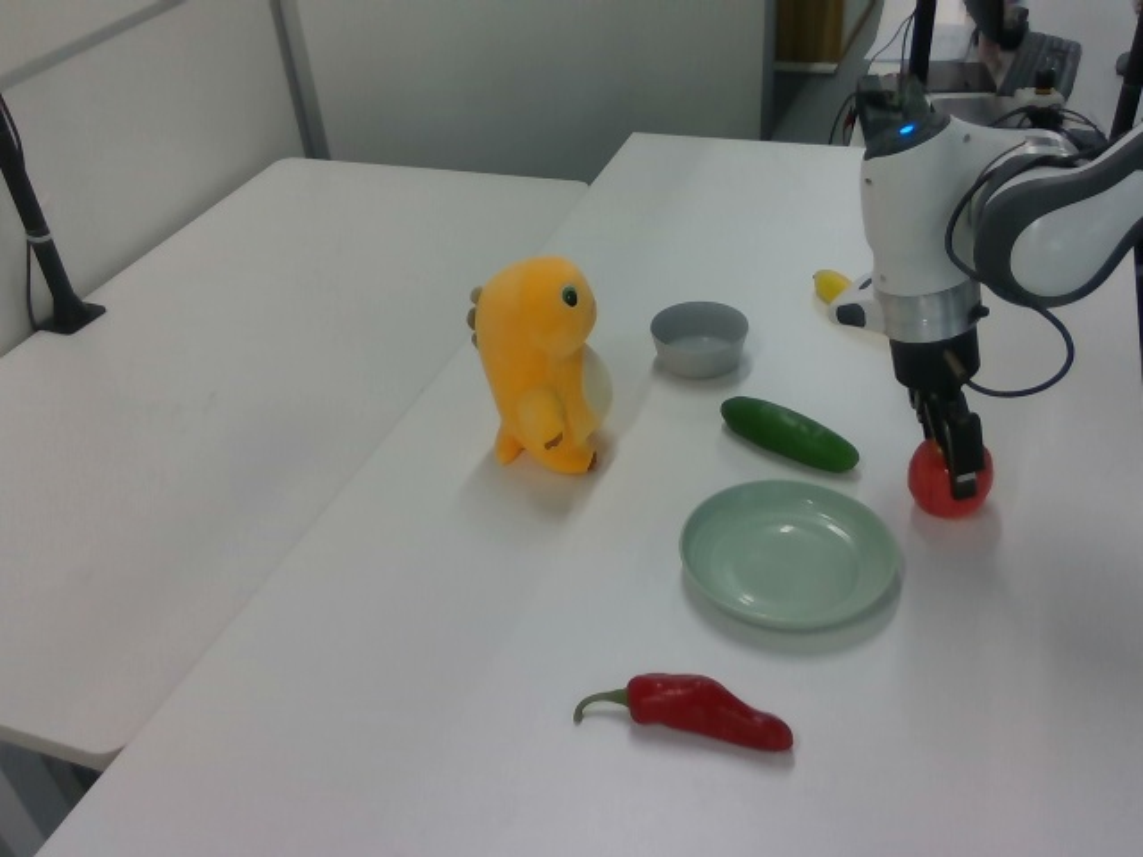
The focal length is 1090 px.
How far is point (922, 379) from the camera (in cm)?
97.1
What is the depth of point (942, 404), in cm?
97.8
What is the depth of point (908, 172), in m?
0.865
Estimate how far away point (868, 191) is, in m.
0.896
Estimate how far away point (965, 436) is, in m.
0.959
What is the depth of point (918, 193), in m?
0.870
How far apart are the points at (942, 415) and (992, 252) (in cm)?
20.6
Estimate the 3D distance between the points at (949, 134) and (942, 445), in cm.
28.6
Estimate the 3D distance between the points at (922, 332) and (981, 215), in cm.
12.7
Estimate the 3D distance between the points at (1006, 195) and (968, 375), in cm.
20.1
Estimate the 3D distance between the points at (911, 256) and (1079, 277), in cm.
14.1
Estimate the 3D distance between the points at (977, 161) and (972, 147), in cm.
1.3
